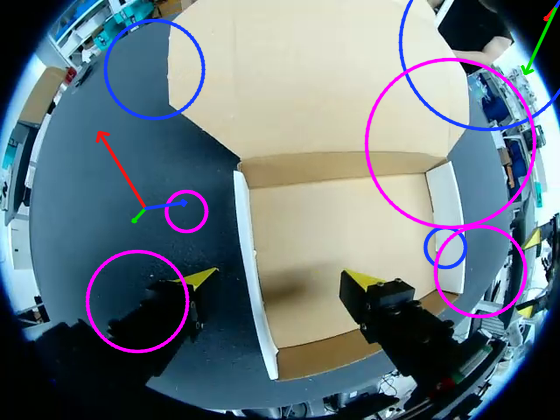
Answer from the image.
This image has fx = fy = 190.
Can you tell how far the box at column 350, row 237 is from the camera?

Close to 13.7 centimetres.

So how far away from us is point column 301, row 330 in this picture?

It's roughly 12.3 centimetres from the lens.

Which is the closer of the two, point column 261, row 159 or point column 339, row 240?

Point column 261, row 159 is closer to the camera.

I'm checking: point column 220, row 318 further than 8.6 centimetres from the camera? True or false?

True.

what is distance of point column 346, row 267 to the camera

About 13.3 centimetres.

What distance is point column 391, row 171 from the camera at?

Point column 391, row 171 sits about 13.8 centimetres away.

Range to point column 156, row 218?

12.8 centimetres from the camera.

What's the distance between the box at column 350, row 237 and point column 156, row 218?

approx 15.9 centimetres

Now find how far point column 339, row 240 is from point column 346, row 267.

About 2.3 centimetres, straight-line.

